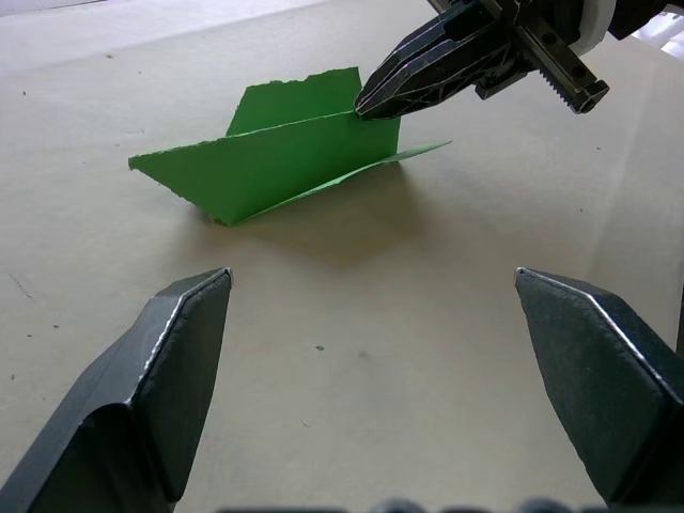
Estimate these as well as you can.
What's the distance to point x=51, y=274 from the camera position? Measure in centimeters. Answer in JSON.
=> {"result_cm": 14.7}
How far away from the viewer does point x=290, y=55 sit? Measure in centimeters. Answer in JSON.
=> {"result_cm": 28.3}
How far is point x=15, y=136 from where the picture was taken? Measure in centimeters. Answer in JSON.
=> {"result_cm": 18.2}
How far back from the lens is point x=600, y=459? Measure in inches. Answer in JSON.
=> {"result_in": 2.8}
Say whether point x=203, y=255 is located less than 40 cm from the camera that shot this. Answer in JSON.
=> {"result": true}
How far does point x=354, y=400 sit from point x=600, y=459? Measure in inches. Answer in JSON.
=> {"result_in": 3.5}
